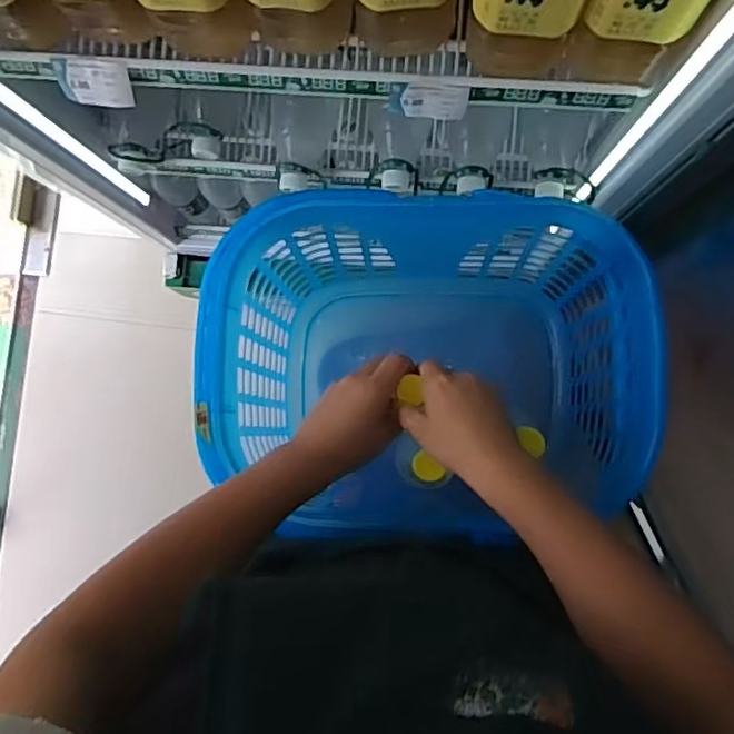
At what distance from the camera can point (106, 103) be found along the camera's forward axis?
605 mm

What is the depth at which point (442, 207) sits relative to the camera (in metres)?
0.62

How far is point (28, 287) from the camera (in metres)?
1.40

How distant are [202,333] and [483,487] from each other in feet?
0.91

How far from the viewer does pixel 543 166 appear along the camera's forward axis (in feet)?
2.57

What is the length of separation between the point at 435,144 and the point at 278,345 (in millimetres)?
318

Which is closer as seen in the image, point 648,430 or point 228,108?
point 648,430

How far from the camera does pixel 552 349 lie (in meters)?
0.80

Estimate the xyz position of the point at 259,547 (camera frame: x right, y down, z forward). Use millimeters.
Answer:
(-77, 130, 474)

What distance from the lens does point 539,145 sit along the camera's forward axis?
77.7 centimetres

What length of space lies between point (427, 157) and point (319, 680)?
2.214ft

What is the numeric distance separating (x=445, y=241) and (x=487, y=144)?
17.1 centimetres

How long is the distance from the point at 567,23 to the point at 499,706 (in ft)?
1.48

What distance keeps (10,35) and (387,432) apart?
475 millimetres

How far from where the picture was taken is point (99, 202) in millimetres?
895

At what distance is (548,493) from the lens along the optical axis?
0.47 m

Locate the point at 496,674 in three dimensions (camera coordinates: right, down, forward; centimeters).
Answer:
(5.8, 13.7, 29.5)

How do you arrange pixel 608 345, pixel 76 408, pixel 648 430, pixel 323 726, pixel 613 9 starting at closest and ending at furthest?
pixel 323 726 → pixel 613 9 → pixel 648 430 → pixel 608 345 → pixel 76 408

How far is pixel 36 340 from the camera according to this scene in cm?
141.6

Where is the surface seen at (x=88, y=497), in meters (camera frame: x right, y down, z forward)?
(-0.652, 0.306, 1.545)

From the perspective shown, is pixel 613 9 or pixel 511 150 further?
pixel 511 150

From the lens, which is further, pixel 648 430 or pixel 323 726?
pixel 648 430

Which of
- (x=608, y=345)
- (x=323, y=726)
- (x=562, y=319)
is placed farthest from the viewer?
(x=562, y=319)
